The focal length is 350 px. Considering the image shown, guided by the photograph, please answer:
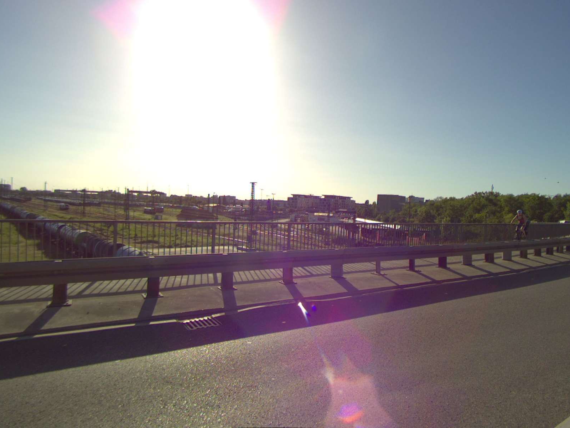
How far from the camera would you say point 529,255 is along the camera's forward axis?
1300 centimetres

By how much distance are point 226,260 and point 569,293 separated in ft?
23.1

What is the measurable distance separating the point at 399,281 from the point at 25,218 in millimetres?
7906

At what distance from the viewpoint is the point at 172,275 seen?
6811mm

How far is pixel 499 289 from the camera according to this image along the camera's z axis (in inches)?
296

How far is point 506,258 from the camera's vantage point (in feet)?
39.2

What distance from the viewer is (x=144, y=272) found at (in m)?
5.33

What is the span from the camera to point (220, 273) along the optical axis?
7123 millimetres

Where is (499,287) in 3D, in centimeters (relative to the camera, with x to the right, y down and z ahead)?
(466, 153, 777)

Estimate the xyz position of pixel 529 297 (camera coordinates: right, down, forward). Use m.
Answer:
(4.68, 1.53, 6.85)

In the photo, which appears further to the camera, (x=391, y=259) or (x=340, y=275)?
(x=391, y=259)

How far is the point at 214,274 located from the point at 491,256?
9391 mm

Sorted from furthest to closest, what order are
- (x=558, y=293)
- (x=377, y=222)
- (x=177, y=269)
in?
(x=377, y=222) → (x=558, y=293) → (x=177, y=269)

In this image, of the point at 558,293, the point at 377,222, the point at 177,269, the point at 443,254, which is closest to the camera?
the point at 177,269

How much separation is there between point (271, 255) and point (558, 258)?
1221 cm

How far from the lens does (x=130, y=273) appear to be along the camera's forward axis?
207 inches

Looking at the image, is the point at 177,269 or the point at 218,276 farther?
the point at 218,276

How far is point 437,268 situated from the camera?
30.8 feet

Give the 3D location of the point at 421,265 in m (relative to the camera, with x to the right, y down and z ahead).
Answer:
(3.74, 1.34, 9.71)

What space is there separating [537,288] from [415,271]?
7.98ft

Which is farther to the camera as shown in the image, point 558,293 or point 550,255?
point 550,255

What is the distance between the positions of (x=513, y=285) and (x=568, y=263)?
20.3ft

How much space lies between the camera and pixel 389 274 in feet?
27.1
